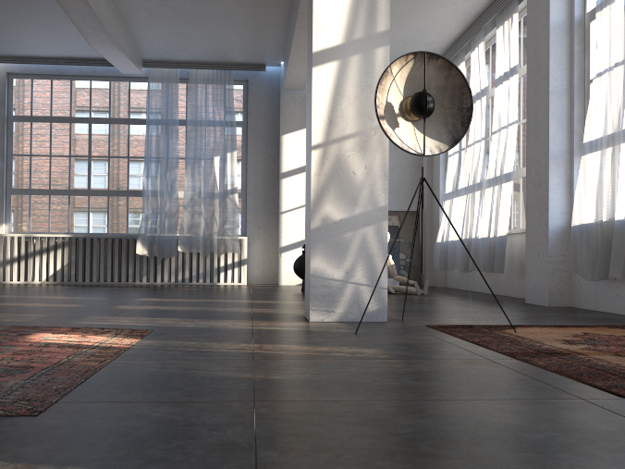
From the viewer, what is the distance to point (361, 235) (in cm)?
615

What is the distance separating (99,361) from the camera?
3.64 metres

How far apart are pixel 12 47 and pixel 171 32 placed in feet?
9.91

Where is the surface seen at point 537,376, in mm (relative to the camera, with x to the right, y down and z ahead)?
(903, 571, 3259)

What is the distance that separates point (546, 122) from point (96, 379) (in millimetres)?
6533

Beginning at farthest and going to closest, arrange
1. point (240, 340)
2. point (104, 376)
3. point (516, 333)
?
point (516, 333), point (240, 340), point (104, 376)

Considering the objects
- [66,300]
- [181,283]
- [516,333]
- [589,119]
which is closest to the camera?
[516,333]

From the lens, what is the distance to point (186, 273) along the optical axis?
47.7 feet

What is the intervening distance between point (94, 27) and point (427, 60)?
645cm

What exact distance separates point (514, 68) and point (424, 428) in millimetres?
8781

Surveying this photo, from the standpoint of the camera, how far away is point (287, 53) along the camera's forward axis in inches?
515

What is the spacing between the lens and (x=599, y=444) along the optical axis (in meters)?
2.06

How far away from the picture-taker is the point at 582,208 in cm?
775

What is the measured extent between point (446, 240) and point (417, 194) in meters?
2.37

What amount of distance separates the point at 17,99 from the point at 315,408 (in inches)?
535

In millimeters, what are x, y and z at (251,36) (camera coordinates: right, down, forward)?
(-971, -3119, 12962)

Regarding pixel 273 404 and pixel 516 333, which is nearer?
pixel 273 404

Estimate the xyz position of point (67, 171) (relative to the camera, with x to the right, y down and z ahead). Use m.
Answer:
(-4.39, -1.12, 14.74)

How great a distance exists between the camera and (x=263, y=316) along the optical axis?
656 cm

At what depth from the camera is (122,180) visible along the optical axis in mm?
14807

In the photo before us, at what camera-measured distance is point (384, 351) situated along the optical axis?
415cm

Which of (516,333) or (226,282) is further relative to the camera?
(226,282)

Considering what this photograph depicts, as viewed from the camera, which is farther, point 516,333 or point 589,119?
point 589,119
